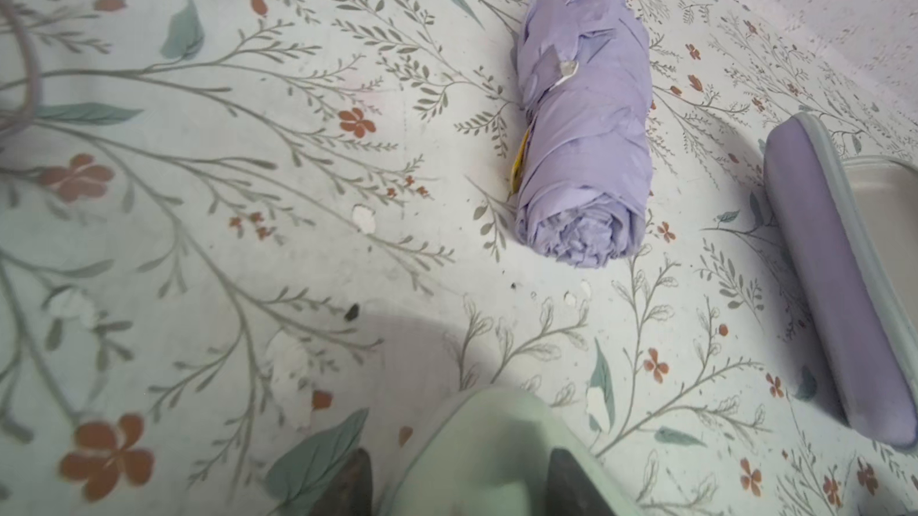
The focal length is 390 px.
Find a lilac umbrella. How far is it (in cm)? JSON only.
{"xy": [584, 66], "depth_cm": 16.7}
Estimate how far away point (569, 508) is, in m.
0.077
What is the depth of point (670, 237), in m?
0.204
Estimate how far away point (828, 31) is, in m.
0.460
